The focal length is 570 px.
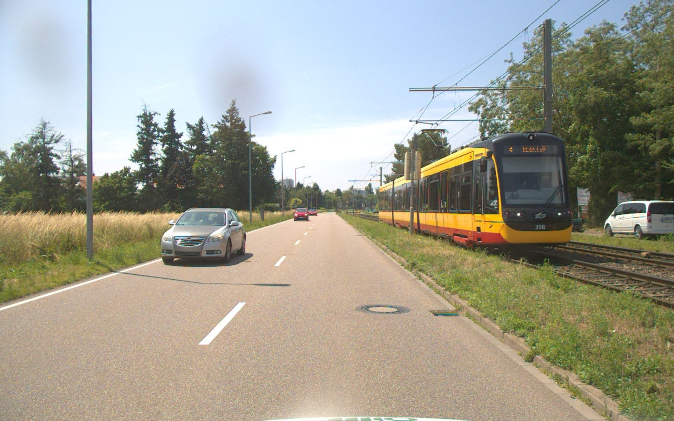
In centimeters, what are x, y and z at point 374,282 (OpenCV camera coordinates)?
(68, 154, 1220)

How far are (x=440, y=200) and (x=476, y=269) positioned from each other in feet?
37.3

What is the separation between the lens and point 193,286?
11327 millimetres

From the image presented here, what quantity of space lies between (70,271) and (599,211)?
37105 mm

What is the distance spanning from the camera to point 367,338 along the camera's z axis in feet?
22.9

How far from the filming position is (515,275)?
10.7 meters

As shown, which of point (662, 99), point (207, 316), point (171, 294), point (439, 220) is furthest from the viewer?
point (662, 99)

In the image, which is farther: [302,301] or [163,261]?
[163,261]

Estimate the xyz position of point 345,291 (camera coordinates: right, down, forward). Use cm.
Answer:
(6, 153, 1076)

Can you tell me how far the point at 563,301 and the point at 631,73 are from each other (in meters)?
35.0

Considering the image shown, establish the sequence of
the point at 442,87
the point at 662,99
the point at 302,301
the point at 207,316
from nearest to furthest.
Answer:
the point at 207,316
the point at 302,301
the point at 442,87
the point at 662,99

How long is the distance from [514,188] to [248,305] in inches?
426

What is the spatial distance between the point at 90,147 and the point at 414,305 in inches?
368

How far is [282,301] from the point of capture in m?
9.59

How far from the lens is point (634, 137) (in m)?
32.9

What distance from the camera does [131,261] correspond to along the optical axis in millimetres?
15172

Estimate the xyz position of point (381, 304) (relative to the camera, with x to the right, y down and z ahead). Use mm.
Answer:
(636, 1528, 9339)

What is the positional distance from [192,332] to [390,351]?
254 cm

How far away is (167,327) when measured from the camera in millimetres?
7511

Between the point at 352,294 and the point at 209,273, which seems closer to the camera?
the point at 352,294

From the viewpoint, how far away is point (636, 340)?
18.5ft

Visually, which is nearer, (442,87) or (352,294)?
(352,294)

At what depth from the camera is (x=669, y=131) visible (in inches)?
1365
